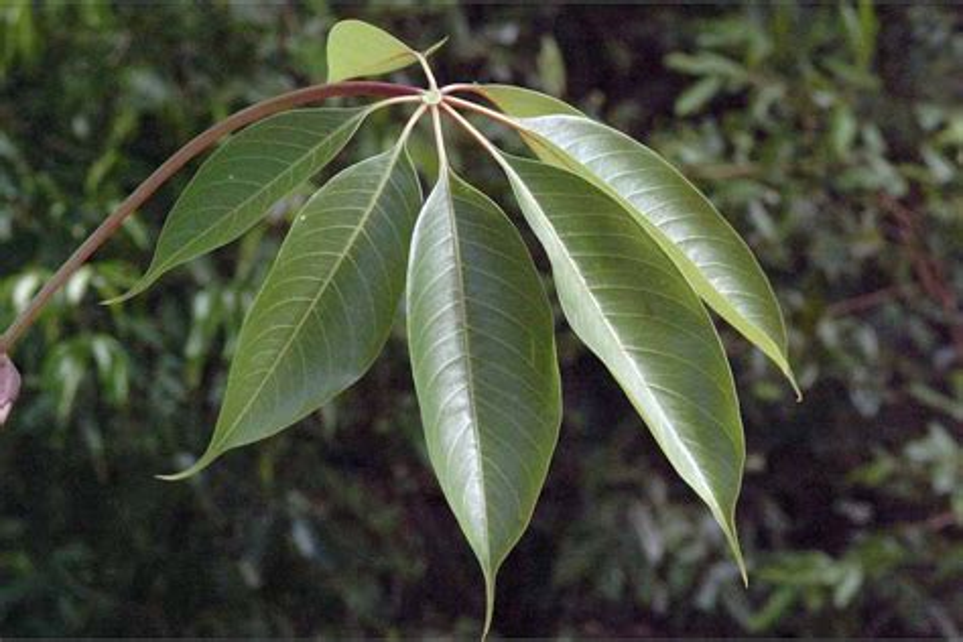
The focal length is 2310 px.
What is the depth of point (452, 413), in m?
0.765
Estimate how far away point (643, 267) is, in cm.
77.3
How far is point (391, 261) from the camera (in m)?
0.803
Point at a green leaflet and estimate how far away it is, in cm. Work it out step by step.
Location: (482, 368)
Opposite edges: (462, 181), (486, 628)
Span in the image = √((486 − 462)² + (628 − 181)²) = 448 px
Real span ≈ 15.0 cm
Distance = focal length × real span ÷ span in the image = 2310 × 15.0 ÷ 448 = 77.3 cm
